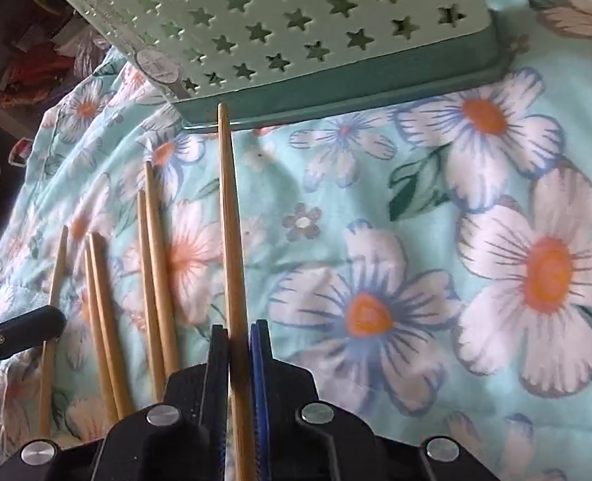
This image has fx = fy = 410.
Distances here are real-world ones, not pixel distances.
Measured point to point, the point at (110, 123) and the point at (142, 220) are 10.1 centimetres apart.
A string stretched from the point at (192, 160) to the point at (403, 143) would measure 11.3 centimetres.
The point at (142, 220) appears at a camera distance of 20.6 centimetres.
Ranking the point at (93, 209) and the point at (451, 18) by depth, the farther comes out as the point at (93, 209).
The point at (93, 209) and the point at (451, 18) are 23.0 centimetres apart.
